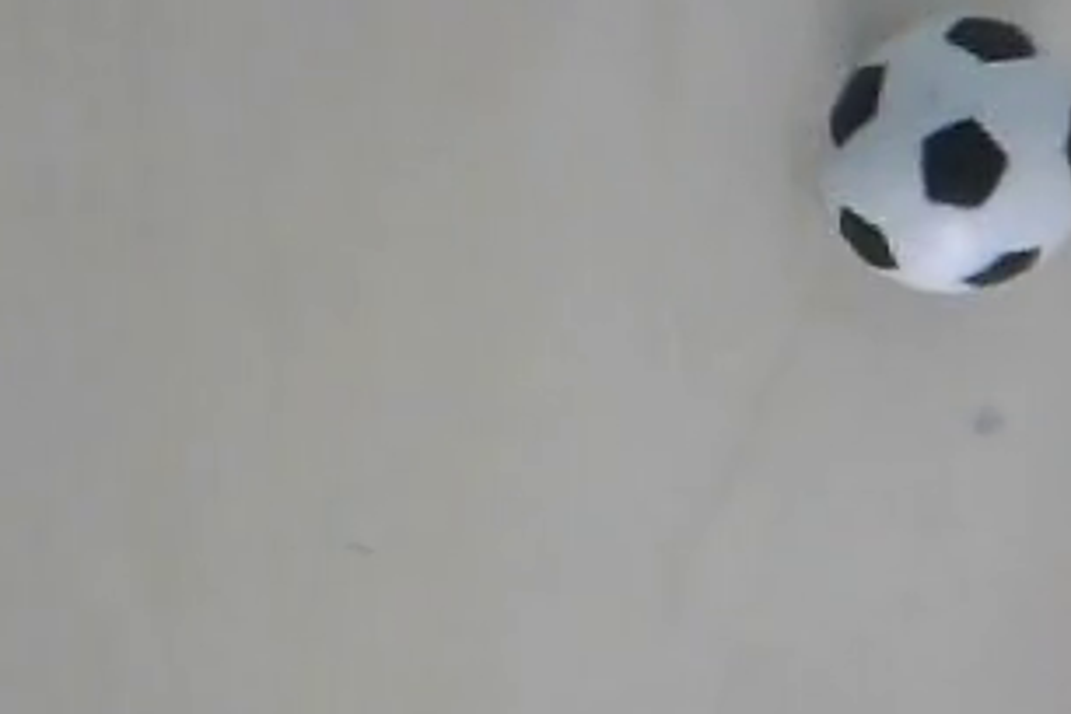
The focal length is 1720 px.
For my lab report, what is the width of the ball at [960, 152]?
approx. 1.3 inches
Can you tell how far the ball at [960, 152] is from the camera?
approx. 8.1 inches
